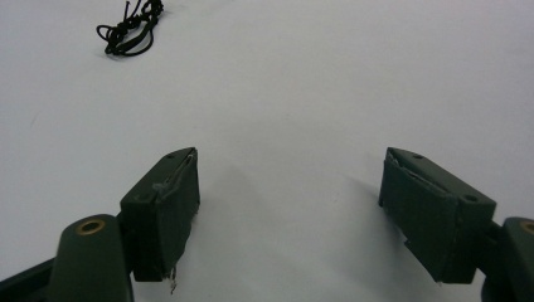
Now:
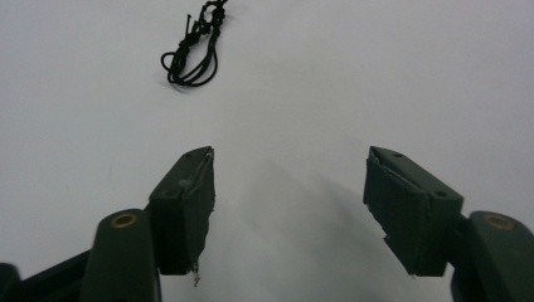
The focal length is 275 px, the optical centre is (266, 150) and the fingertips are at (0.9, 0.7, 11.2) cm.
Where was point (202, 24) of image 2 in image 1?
[141, 14]
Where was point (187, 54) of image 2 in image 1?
[126, 34]
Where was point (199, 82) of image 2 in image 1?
[135, 52]
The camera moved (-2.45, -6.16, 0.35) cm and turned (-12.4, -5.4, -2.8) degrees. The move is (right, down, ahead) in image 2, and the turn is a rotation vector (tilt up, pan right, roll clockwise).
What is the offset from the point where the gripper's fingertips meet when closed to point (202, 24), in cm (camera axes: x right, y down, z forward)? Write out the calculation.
In image 1: (141, 14)
Lens distortion: small
Corrected for the turn = (141, 14) rotated by (12.4, 5.4, 2.8) degrees = (164, -69)
Parallax in y = -69 − 24 = -93 px
Pixels from centre = -69 − 150 = -219 px
Depth = (focal length × move down − pixels from centre × move ahead) ÷ parallax = (275 × (-6.16) − (-219) × 0.35) ÷ (-93) = (-1694 − (-76.65)) ÷ (-93) = -1617.35 ÷ (-93) = 17.4 cm
Right of the camera = (x − centre x) × depth ÷ focal length = (202 − 266) × 17.4 ÷ 275 = -4.0 cm
Down from the camera = (y − centre y) × depth ÷ focal length = (24 − 150) × 17.4 ÷ 275 = -8.0 cm
Offset = (right, down, depth) − fingertips = (-4.0, -8.0, 17.4) − (0.9, 0.7, 11.2) = (-4.9, -8.7, 6.2) cm
Would the fingertips close on that exact spot? no
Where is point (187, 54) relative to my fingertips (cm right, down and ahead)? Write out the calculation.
In image 1: (126, 34)
Lens distortion: small
Corrected for the turn = (126, 34) rotated by (12.4, 5.4, 2.8) degrees = (150, -44)
Parallax in y = -44 − 54 = -98 px
Pixels from centre = -44 − 150 = -194 px
Depth = (focal length × move down − pixels from centre × move ahead) ÷ parallax = (275 × (-6.16) − (-194) × 0.35) ÷ (-98) = (-1694 − (-67.9)) ÷ (-98) = -1626.1 ÷ (-98) = 16.6 cm
Right of the camera ≈ -4.8 cm
Down from the camera ≈ -5.9 cm
Offset = (right, down, depth) − fingertips = (-4.8, -5.9, 16.6) − (0.9, 0.7, 11.2) = (-5.7, -6.6, 5.4) cm
Would the fingertips close on that exact spot? no
